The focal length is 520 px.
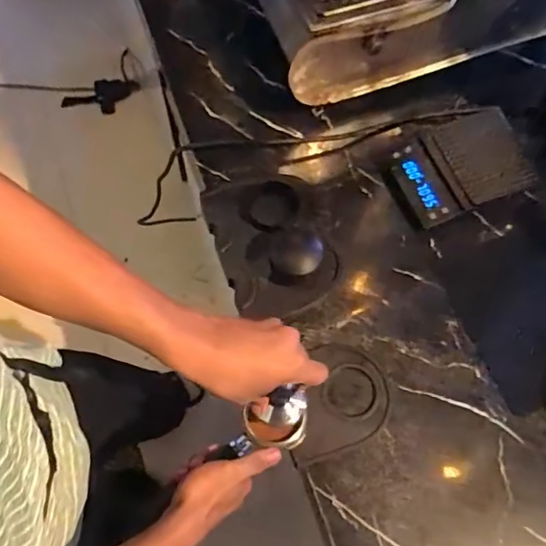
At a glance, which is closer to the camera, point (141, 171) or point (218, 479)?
point (218, 479)

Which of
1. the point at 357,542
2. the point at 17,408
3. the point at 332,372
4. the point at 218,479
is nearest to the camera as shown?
the point at 17,408

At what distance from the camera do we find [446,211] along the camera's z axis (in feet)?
2.312

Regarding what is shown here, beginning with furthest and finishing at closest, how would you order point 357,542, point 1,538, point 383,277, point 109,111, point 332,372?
point 109,111 > point 383,277 > point 332,372 > point 357,542 > point 1,538

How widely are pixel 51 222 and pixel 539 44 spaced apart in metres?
0.810

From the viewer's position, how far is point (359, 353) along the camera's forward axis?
2.086ft

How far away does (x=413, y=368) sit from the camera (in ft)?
2.062

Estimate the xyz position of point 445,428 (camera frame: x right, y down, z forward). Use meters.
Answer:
(0.205, 0.186, 0.600)

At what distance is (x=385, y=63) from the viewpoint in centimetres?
75.5

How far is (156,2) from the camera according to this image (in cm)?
94.4

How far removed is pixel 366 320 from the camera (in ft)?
2.149

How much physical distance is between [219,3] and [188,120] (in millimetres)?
243

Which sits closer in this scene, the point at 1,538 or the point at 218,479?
the point at 1,538

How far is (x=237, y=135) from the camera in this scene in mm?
772

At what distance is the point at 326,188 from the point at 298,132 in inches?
3.73

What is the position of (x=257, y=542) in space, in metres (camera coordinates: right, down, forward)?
(-0.044, 0.787, 1.428)

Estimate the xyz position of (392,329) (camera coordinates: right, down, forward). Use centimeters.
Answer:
(15.1, 7.3, 65.2)

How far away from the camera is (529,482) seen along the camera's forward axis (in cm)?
57.8

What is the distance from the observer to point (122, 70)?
2035mm

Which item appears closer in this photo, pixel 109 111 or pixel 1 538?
pixel 1 538

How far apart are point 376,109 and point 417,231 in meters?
0.212

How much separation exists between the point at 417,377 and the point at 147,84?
1.716 m

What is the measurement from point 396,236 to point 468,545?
0.387 metres
